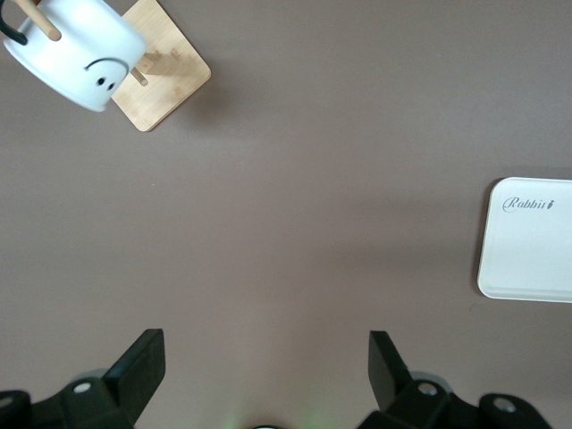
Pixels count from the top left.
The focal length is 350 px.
### Say the depth of the point at <98, 371>. Use a full sentence.
The distance from the camera to the point at <98, 371> is 26.3 inches.

### Please give distance of the point at <281, 323> from the point at <450, 298>. Use a full sentence.
The 3D distance between the point at <281, 323> and the point at <450, 298> comes to 12.5 inches.

### I need to know which is nearer the camera, the point at <390, 358> or the point at <525, 18>. Use a full sentence.
In the comparison between the point at <390, 358> and the point at <525, 18>, the closer to the camera is the point at <390, 358>.

### camera to the point at <188, 395> distance pls
Use a full sentence.
The point at <188, 395> lies at roughly 27.0 inches from the camera.

### Report the point-to-point distance between the point at <525, 18> and the point at <98, 371>. Use a full sentence.
The point at <98, 371> lies at a distance from the point at <525, 18> of about 38.7 inches.

### Determine the distance from the point at <188, 395> to the point at <390, 358>. Use a full sentence.
A string stretched from the point at <188, 395> to the point at <390, 358> would measure 26.8 inches.

